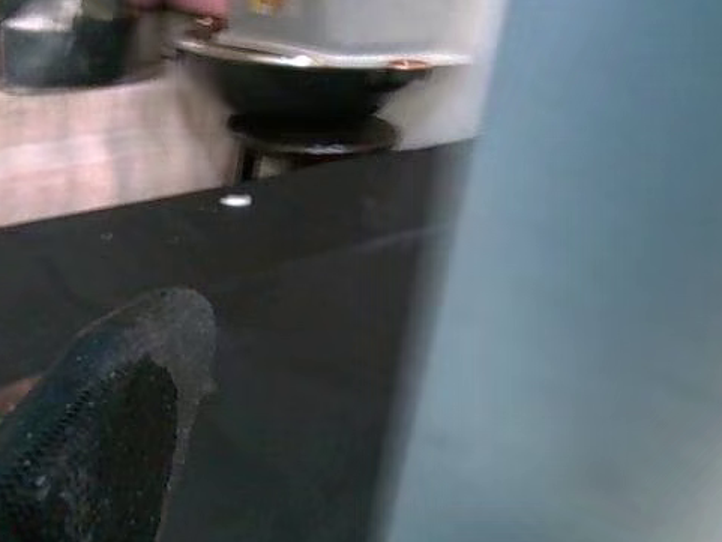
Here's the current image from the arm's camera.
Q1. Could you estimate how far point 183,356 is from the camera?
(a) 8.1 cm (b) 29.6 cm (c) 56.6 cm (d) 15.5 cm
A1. (a)

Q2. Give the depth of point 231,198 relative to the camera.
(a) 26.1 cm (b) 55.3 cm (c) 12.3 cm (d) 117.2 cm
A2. (b)

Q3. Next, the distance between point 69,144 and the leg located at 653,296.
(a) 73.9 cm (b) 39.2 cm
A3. (a)

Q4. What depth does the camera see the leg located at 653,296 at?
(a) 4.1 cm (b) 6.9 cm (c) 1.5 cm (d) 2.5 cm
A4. (a)

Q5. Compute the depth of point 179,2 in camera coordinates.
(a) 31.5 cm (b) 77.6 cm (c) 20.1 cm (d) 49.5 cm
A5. (b)

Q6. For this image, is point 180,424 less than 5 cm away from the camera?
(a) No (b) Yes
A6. (a)

